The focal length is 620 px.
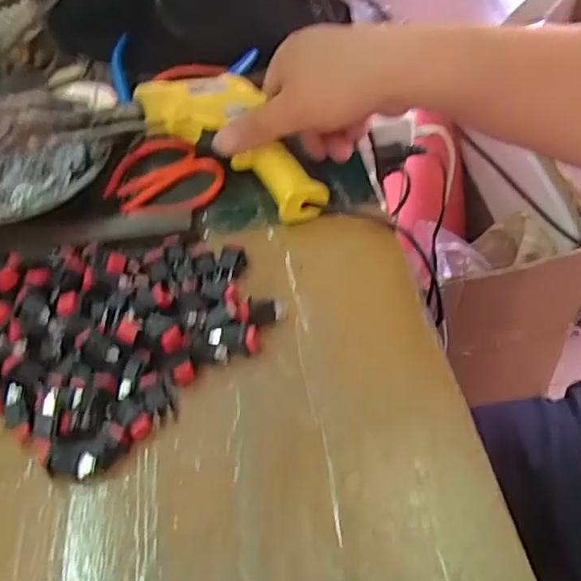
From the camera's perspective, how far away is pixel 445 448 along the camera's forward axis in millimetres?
291

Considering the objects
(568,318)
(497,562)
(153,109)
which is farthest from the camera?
(568,318)

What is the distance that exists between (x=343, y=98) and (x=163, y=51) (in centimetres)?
22.7

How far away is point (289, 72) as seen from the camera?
39.5cm

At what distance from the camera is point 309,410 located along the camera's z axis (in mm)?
308

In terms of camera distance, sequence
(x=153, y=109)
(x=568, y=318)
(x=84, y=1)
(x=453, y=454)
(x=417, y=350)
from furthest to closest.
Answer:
(x=568, y=318) > (x=84, y=1) > (x=153, y=109) > (x=417, y=350) > (x=453, y=454)

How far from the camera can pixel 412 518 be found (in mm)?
273

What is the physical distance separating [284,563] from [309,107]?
0.26m

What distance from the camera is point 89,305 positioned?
34.4 centimetres

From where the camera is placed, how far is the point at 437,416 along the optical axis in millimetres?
301

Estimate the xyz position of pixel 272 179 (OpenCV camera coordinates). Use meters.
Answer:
(-0.011, -0.072, 0.397)

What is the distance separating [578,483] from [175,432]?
0.877 feet

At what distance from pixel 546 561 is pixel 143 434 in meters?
0.26

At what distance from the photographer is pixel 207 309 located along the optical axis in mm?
345

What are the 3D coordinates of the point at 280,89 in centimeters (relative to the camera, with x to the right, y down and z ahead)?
(-0.7, -13.0, 39.9)

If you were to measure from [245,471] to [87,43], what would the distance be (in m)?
0.44

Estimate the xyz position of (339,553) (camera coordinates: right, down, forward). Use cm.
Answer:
(2.1, 11.2, 26.4)

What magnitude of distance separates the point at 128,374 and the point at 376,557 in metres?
0.15

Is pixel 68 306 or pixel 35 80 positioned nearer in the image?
pixel 68 306

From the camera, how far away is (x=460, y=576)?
25.4 cm

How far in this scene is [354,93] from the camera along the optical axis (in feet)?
1.24
